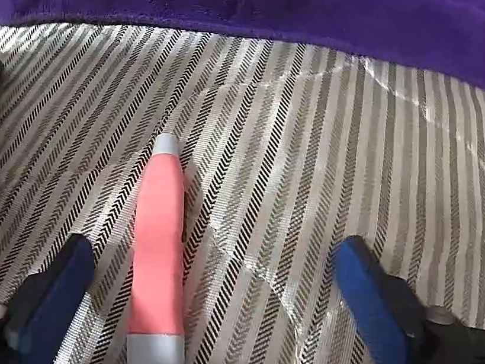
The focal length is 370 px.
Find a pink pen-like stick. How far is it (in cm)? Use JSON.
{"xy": [158, 261], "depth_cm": 10.8}
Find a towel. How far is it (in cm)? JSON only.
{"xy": [267, 6], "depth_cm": 16.3}
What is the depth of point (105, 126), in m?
0.15
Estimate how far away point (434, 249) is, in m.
0.11
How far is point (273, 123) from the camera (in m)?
0.15
